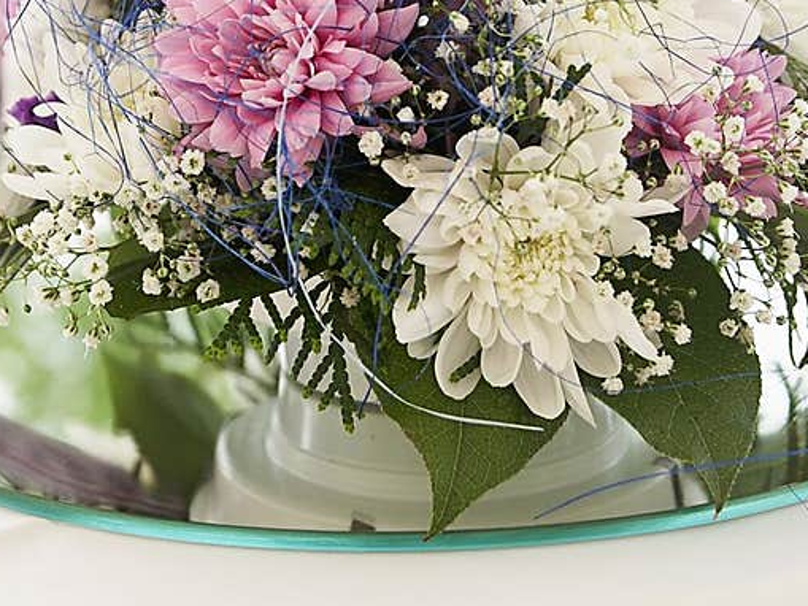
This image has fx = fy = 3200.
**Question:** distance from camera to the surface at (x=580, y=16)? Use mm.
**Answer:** About 779 millimetres

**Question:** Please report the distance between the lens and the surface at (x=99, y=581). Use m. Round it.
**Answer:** About 0.75 metres

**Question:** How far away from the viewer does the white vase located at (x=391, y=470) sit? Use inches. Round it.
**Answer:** About 31 inches

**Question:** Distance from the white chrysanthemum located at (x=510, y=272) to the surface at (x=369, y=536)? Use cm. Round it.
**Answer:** About 7 centimetres

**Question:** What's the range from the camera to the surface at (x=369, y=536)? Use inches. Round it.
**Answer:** About 30 inches

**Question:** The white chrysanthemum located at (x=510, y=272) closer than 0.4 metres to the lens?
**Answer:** No

